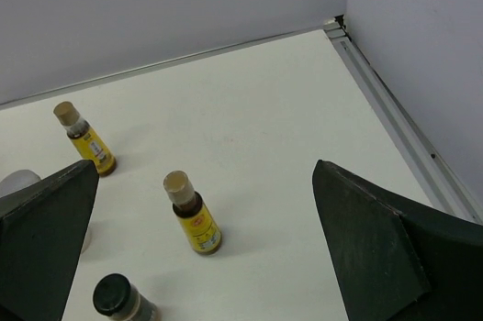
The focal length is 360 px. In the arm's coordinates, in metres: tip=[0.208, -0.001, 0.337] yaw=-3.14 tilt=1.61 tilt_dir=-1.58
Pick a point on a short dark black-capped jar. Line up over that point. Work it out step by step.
Short dark black-capped jar: at (118, 301)
Where the gripper would land: below the picture
Offset right in the picture ≈ -0.143 m
Offset up in the picture ≈ 0.023 m
Picture right, in the arm's axes = (cos(yaw), sin(yaw)) = (cos(-3.14), sin(-3.14)) = (-1.000, -0.002)
Picture up, in the arm's axes = (-sin(yaw), cos(yaw)) = (0.002, -1.000)
Move = offset right * picture right + offset up * picture up = -0.143 * (-1.000, -0.002) + 0.023 * (0.002, -1.000) = (0.143, -0.023) m
Goal = tip + move = (0.208, -0.001) + (0.143, -0.023) = (0.351, -0.024) m
Distance to move = sqrt(0.143^2 + (-0.023)^2) = 0.145 m
Lined up to begin with (within 0.02 m)? 0.145 >= 0.02, so no
